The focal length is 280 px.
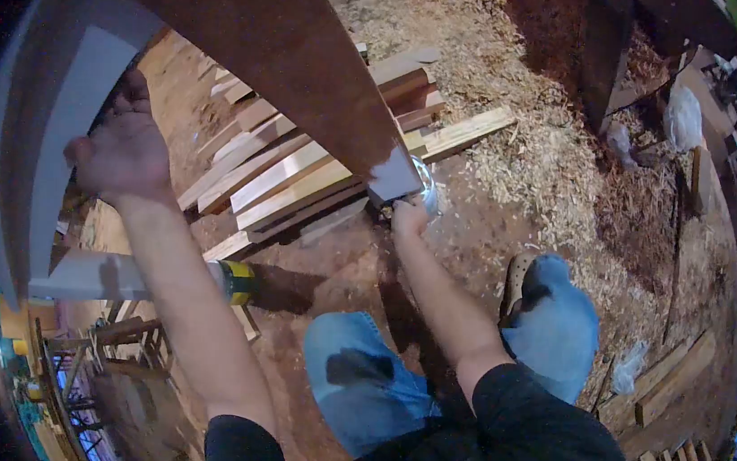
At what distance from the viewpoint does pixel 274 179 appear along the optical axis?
851 millimetres

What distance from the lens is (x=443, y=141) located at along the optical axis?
787mm

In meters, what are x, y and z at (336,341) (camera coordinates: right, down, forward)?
(-0.064, 0.213, 0.501)

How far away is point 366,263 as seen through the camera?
86.9 centimetres

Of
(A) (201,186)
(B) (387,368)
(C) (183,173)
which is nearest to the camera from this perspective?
(B) (387,368)

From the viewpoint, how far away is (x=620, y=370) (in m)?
0.532

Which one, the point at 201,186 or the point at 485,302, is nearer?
the point at 485,302

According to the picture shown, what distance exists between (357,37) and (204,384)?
134.7cm

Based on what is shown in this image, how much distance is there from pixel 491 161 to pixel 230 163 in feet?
2.877

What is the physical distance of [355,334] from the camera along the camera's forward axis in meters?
0.515

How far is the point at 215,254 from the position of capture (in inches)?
39.09

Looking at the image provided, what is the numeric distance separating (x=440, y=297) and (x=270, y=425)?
0.311 meters

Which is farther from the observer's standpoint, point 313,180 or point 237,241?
point 237,241

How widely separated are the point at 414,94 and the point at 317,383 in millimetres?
801

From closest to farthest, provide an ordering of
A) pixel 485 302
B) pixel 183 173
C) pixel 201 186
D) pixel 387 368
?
pixel 387 368 < pixel 485 302 < pixel 201 186 < pixel 183 173

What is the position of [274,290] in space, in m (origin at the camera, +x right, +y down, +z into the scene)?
(-0.354, 0.223, 0.983)

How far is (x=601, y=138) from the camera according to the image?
657mm

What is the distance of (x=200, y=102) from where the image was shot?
4.417 ft

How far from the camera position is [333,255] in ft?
3.002

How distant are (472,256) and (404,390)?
47.6cm

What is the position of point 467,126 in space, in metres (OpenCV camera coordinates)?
(0.307, -0.327, 0.784)

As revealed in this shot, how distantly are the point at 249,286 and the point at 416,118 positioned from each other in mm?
890
